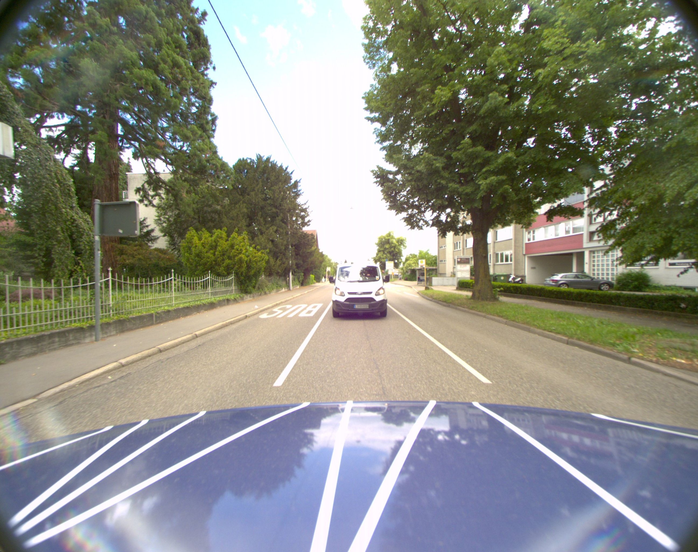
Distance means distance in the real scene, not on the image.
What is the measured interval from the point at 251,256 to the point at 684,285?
27.9m

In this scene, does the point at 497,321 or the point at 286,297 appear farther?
the point at 286,297

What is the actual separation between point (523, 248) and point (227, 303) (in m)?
34.1

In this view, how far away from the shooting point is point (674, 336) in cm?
556

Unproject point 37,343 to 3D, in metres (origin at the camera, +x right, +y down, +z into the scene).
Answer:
(-6.05, 1.25, 4.73)

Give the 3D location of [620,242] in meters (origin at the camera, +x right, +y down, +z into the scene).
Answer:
(8.78, -1.18, 7.98)

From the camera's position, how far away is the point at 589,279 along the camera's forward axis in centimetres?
1901

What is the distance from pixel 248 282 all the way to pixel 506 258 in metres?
33.4

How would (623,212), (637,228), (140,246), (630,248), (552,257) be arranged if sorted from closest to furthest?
(630,248) < (637,228) < (623,212) < (140,246) < (552,257)

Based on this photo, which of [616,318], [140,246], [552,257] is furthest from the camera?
[552,257]

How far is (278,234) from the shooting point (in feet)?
73.3

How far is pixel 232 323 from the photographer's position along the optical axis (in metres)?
8.58

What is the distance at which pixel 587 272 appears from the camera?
22.9m

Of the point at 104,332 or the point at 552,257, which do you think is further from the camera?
the point at 552,257

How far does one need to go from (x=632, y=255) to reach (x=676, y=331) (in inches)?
87.8

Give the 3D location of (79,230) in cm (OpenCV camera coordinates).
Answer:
(-763, -137, 691)

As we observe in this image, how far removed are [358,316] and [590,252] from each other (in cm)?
2590

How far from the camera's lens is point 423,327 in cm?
763

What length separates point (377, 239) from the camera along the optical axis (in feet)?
245

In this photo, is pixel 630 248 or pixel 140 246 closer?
pixel 630 248

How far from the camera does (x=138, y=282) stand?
48.5ft

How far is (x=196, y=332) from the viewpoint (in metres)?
7.16

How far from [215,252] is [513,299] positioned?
17195mm
